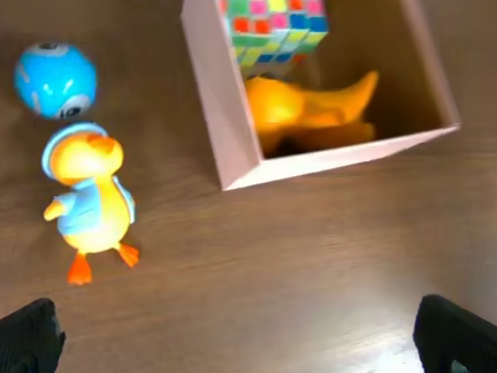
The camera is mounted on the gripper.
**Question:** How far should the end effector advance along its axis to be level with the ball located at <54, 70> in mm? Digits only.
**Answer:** 216

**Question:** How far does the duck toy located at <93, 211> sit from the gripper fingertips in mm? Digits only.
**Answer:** 205

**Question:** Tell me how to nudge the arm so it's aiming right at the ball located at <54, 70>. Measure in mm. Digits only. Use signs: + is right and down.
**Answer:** (-140, -27)

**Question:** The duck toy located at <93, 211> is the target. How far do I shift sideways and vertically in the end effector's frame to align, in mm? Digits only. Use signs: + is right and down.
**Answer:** (-107, 64)

